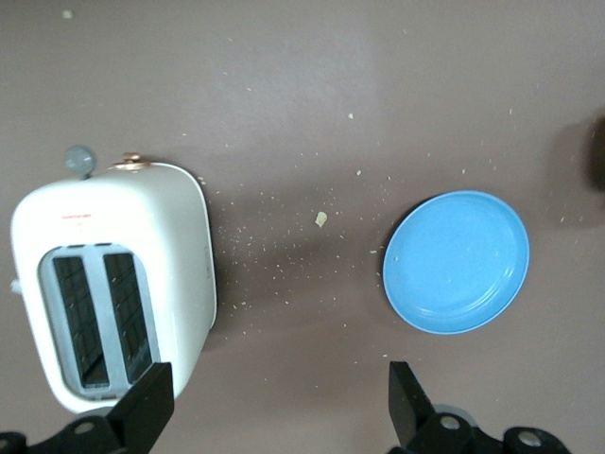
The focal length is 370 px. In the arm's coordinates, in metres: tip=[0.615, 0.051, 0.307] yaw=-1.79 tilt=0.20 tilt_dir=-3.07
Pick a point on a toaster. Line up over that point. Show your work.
Toaster: at (112, 246)
Going straight down, the gripper lands at: (282, 213)
Gap right in the picture ≈ -0.141 m
Gap up in the picture ≈ 0.014 m (as if seen from straight overhead; perspective puts the point's pixel below the landing spot)
Picture right, in the arm's axes = (cos(yaw), sin(yaw)) = (cos(-1.79), sin(-1.79)) = (-0.217, -0.976)
Picture up, in the arm's axes = (-sin(yaw), cos(yaw)) = (0.976, -0.217)
Move = gap right * picture right + gap up * picture up = -0.141 * (-0.217, -0.976) + 0.014 * (0.976, -0.217) = (0.044, 0.135) m
Target = tip + move = (0.615, 0.051) + (0.044, 0.135) = (0.659, 0.186) m
Distance to move = sqrt(0.044^2 + 0.135^2) = 0.142 m
Already lined up (within 0.02 m)? 0.142 >= 0.02, so no
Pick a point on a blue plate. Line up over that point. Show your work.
Blue plate: at (457, 257)
Going straight down, the gripper lands at: (282, 213)
Gap right in the picture ≈ 0.232 m
Gap up in the picture ≈ -0.068 m
Picture right, in the arm's axes = (cos(yaw), sin(yaw)) = (cos(-1.79), sin(-1.79)) = (-0.217, -0.976)
Picture up, in the arm's axes = (-sin(yaw), cos(yaw)) = (0.976, -0.217)
Move = gap right * picture right + gap up * picture up = 0.232 * (-0.217, -0.976) + (-0.068) * (0.976, -0.217) = (-0.117, -0.212) m
Target = tip + move = (0.615, 0.051) + (-0.117, -0.212) = (0.498, -0.161) m
Distance to move = sqrt((-0.117)^2 + (-0.212)^2) = 0.242 m
Already lined up (within 0.02 m)? 0.242 >= 0.02, so no
